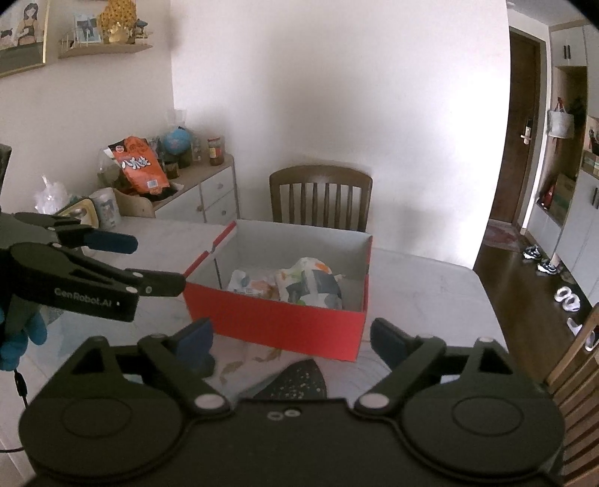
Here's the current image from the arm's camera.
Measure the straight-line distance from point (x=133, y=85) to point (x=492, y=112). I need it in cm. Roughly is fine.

~157 cm

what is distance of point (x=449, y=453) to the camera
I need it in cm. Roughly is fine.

~4 cm

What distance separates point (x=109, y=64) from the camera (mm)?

~754 mm

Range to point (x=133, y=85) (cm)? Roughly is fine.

~93 cm

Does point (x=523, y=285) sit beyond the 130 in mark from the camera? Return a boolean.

False

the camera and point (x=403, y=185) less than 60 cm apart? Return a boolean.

False

